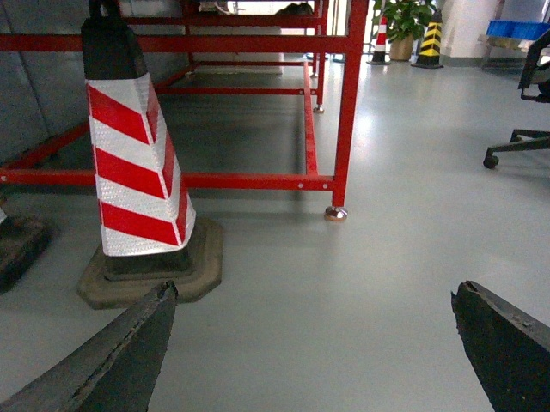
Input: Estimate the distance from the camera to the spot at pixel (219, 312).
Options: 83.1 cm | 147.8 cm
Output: 83.1 cm
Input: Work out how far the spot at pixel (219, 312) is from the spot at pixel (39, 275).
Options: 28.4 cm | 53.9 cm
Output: 53.9 cm
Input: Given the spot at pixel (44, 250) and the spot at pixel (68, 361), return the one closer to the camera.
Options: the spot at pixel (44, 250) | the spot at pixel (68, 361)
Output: the spot at pixel (68, 361)
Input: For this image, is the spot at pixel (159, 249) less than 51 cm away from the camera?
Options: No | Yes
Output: No
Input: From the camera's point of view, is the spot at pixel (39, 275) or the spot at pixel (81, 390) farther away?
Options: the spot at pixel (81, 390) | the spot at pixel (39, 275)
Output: the spot at pixel (39, 275)
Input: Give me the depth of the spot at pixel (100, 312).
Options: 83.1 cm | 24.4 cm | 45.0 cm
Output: 83.1 cm
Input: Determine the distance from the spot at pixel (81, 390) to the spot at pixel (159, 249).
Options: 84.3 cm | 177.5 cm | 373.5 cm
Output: 84.3 cm
